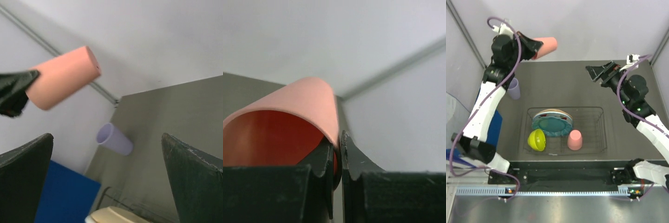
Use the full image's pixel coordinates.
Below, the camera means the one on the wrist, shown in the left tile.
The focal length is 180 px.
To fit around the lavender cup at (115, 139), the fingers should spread 7 centimetres.
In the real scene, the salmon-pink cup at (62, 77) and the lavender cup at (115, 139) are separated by 37 centimetres, point to point.
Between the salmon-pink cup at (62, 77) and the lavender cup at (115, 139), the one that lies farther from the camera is the lavender cup.
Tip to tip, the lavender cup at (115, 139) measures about 14 centimetres.
